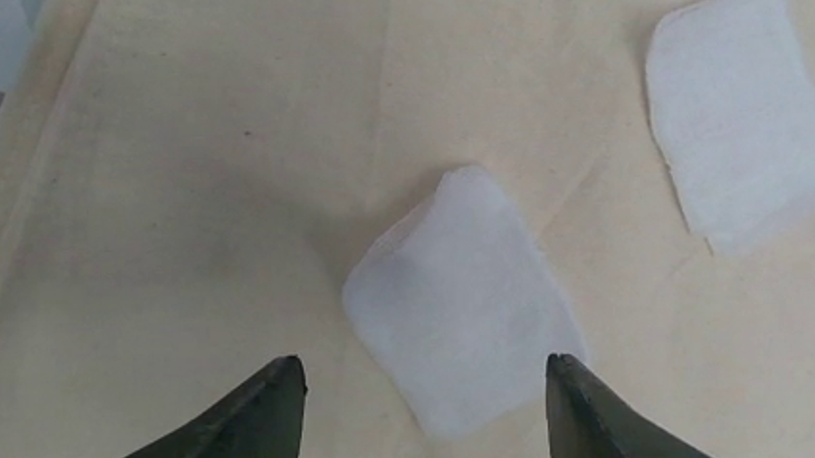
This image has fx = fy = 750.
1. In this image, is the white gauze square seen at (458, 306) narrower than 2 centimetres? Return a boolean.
False
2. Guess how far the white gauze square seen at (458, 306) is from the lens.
19.3 centimetres.
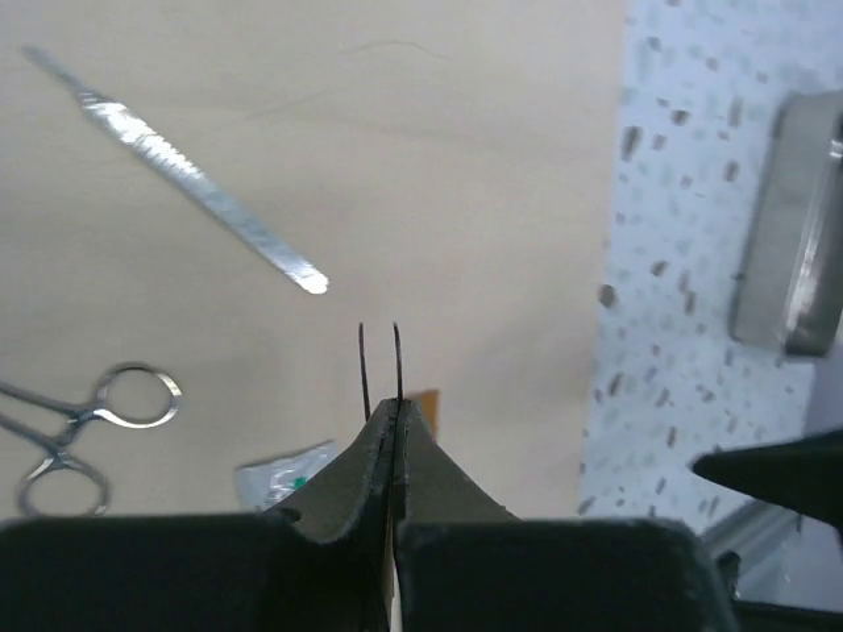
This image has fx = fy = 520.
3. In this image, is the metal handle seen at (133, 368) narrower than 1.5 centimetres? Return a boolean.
False
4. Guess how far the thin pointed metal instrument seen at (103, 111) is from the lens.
16.9 centimetres.
